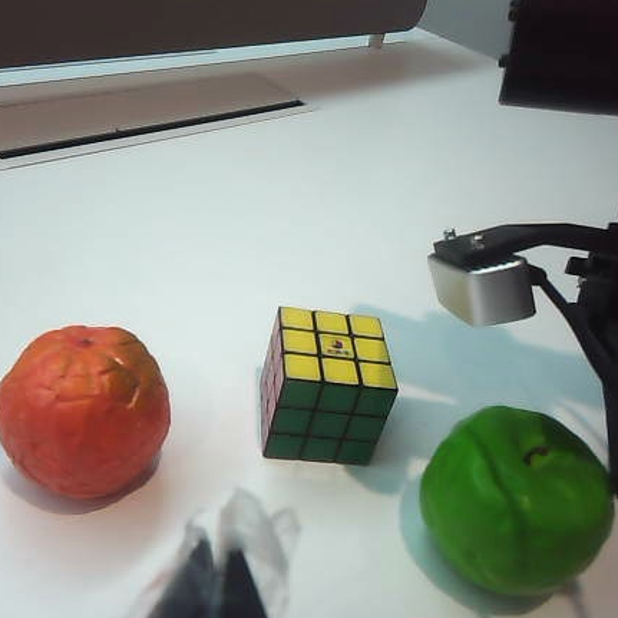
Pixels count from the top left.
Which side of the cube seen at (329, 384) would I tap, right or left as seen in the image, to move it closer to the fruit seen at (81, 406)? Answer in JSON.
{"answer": "right"}
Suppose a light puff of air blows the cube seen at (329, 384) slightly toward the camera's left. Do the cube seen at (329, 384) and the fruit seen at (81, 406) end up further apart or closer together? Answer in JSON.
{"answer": "closer together"}
